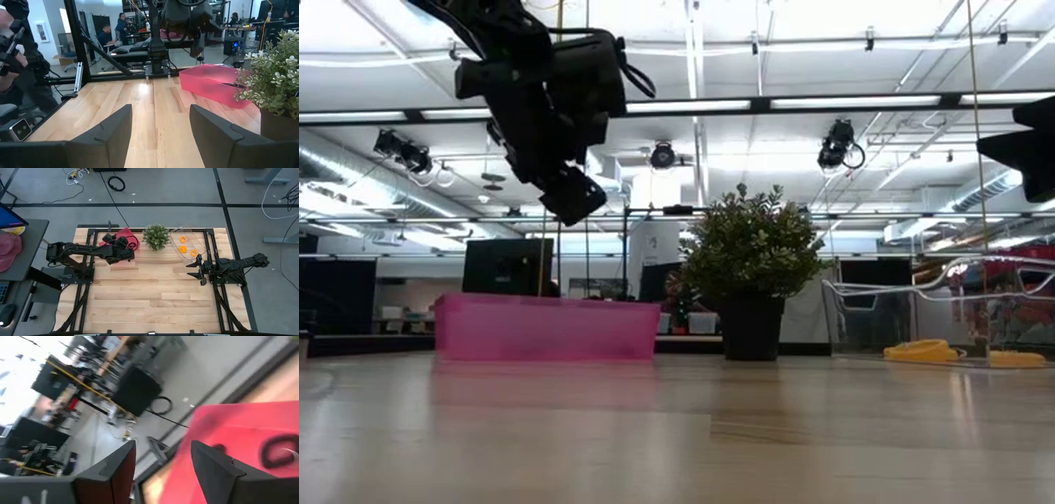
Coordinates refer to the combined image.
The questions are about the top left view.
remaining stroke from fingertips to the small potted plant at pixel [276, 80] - 4.9 inches.
